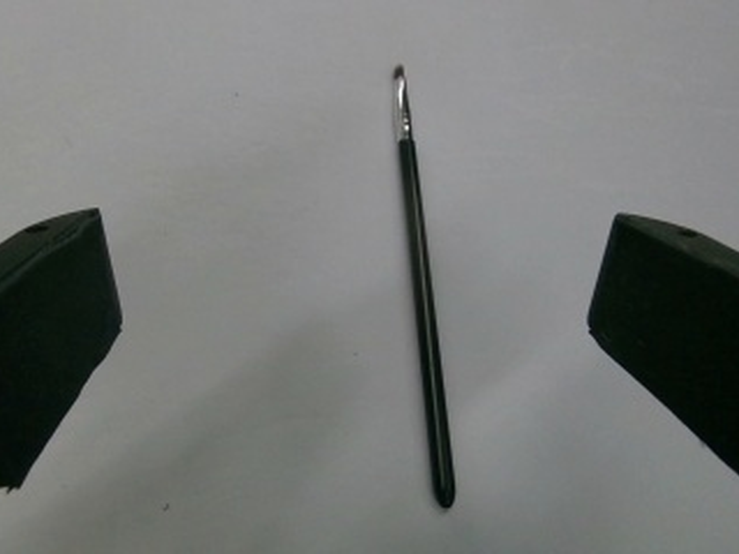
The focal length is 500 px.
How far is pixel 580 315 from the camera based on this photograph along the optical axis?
16.0 centimetres

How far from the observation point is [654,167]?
0.611ft

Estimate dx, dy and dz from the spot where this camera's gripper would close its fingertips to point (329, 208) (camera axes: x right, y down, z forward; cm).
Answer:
(-0.9, -1.8, 5.8)

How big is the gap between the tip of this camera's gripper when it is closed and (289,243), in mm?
56

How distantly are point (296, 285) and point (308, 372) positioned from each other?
0.028 metres

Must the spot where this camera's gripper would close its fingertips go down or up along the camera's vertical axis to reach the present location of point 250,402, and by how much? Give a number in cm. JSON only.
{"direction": "down", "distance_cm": 4.0}

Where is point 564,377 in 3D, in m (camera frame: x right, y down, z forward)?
(0.056, 0.029, 0.151)

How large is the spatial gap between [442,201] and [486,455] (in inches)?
3.18

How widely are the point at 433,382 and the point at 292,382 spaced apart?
4.0 cm

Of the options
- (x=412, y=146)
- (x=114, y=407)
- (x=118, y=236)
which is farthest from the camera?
(x=412, y=146)

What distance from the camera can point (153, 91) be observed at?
0.584 ft

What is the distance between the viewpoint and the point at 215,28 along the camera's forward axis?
7.60 inches

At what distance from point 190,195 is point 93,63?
0.072 meters

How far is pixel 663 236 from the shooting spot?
0.083 metres

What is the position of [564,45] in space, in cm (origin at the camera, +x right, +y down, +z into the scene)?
(7.8, -9.3, 20.7)

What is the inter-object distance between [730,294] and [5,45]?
0.236 metres

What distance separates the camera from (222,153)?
0.170m

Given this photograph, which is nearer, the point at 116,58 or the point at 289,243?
the point at 289,243

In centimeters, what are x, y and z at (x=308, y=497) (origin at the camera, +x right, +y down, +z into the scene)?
(-1.6, 5.8, 13.1)

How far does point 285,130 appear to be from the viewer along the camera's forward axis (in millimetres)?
177

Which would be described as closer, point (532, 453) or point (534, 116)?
point (532, 453)

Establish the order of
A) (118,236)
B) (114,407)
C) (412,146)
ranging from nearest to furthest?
1. (114,407)
2. (118,236)
3. (412,146)

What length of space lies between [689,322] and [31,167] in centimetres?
18.8

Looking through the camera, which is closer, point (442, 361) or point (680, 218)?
point (442, 361)

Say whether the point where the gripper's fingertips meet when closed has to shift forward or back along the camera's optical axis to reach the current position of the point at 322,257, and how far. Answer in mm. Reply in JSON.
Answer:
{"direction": "forward", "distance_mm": 51}

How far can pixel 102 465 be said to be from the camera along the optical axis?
5.02 inches

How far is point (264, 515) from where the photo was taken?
0.128 metres
